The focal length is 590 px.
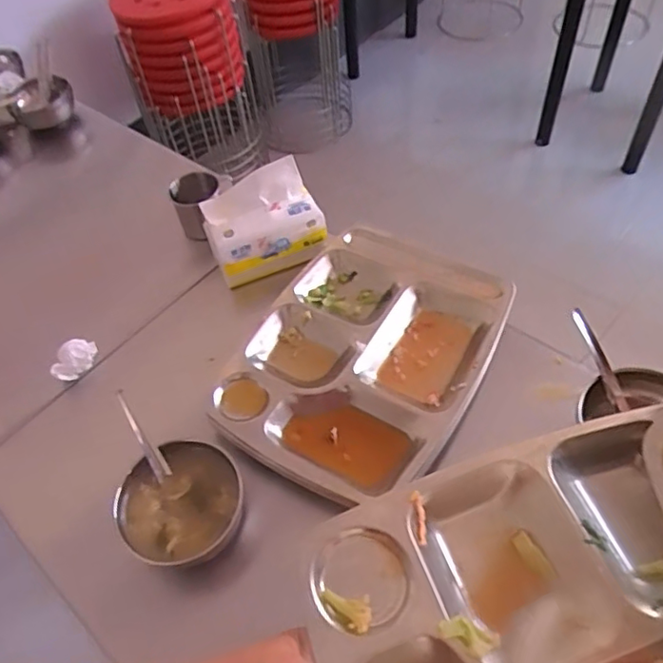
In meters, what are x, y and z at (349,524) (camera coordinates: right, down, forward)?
(0.012, 0.128, 0.392)

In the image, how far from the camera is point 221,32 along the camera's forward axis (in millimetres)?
1541

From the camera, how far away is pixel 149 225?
1372 mm

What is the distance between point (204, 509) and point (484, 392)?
34.8 cm

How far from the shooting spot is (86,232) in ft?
4.454

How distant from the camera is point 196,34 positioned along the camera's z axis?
59.21 inches

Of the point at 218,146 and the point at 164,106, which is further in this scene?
the point at 218,146

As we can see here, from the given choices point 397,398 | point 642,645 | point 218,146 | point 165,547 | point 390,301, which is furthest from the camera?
point 218,146

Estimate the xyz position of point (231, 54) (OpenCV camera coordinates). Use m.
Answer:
(-0.280, -0.775, 1.620)

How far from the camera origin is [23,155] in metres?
1.136

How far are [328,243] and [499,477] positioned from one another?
445 millimetres

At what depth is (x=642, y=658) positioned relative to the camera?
35.4cm

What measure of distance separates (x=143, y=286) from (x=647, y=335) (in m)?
1.432

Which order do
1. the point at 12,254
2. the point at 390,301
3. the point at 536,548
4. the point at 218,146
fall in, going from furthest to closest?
the point at 218,146 > the point at 12,254 > the point at 390,301 > the point at 536,548

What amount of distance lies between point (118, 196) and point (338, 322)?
0.788 meters

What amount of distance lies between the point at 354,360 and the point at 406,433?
0.101 meters

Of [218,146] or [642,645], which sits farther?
[218,146]

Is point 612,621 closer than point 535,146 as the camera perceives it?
Yes

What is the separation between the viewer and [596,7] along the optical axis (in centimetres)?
239.5

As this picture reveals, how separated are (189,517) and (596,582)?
14.21 inches

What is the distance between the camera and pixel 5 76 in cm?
114.3

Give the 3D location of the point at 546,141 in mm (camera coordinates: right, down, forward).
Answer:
(801, -711, 2233)

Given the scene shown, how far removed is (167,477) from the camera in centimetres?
59.1
